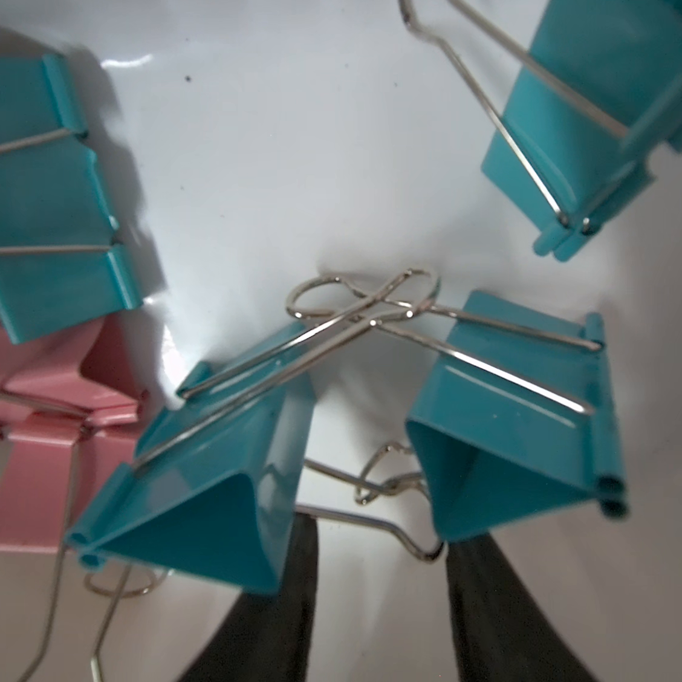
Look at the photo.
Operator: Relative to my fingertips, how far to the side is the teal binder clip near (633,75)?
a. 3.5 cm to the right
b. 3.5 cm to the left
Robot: a
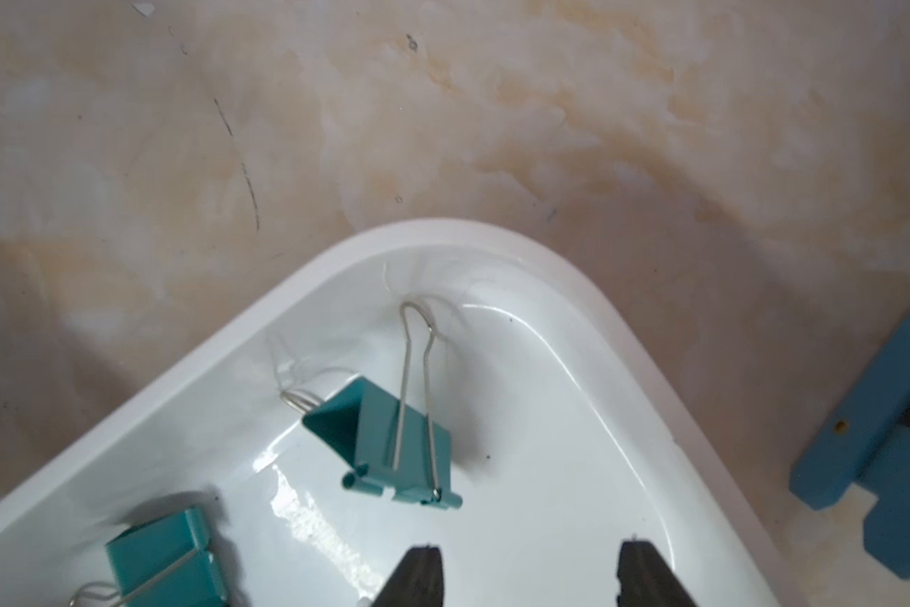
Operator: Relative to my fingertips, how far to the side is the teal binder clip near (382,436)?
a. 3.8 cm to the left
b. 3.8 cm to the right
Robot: a
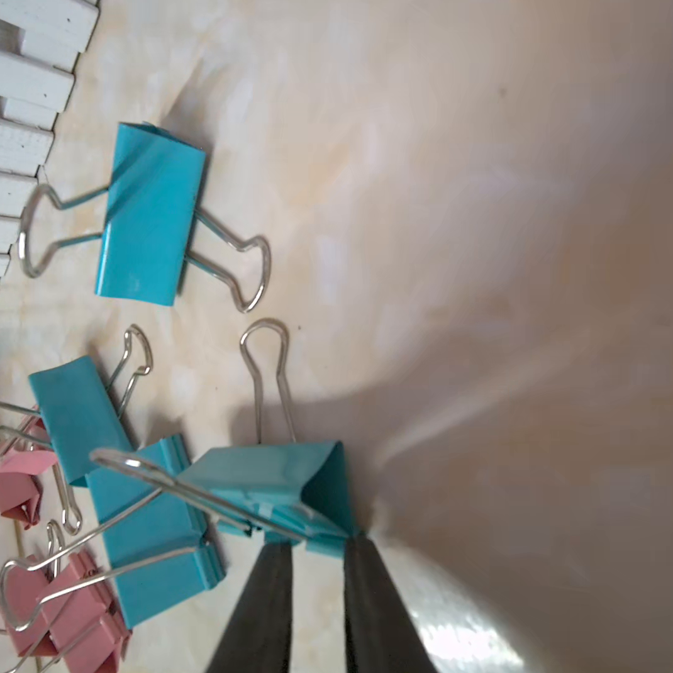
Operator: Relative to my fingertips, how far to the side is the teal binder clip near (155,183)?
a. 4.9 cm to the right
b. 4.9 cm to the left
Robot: b
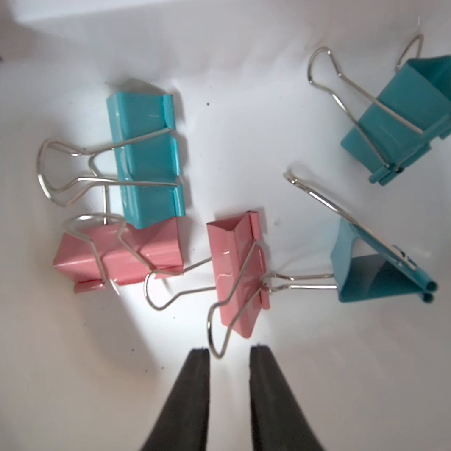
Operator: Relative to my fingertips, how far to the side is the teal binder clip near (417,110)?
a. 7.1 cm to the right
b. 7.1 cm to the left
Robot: a
